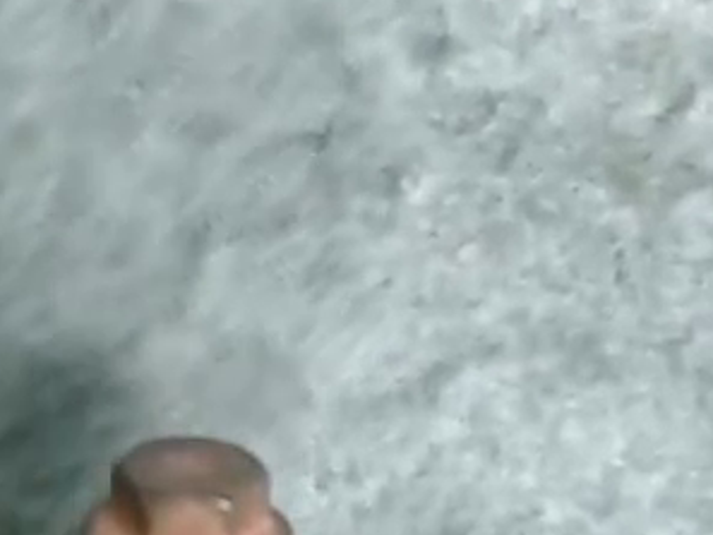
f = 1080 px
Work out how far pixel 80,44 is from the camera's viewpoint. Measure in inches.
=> 6.1 inches
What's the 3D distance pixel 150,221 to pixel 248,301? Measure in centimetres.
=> 1.7 centimetres
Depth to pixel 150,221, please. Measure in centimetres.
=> 14.8 centimetres
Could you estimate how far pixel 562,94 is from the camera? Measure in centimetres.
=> 16.7 centimetres
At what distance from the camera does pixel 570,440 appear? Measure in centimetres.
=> 14.9 centimetres
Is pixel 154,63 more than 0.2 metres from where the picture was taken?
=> No
